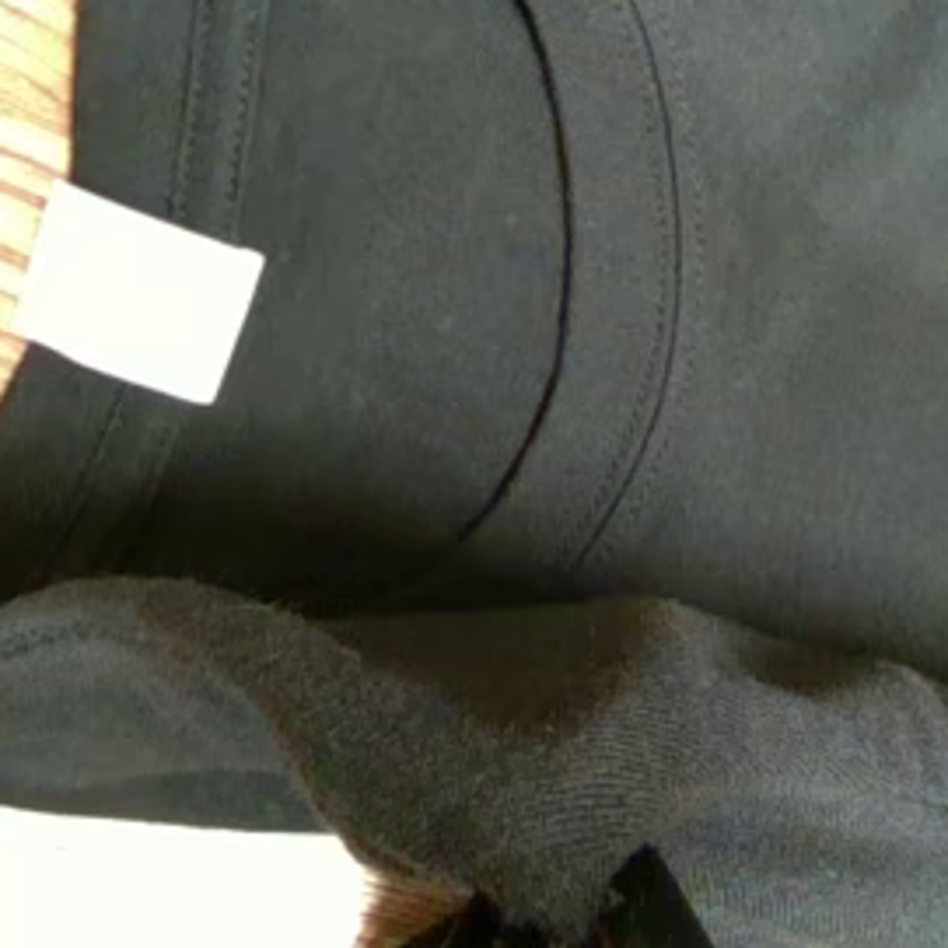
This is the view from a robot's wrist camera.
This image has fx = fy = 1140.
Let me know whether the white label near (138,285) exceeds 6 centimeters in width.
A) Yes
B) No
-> B)
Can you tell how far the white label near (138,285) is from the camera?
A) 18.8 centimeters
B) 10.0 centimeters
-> A)
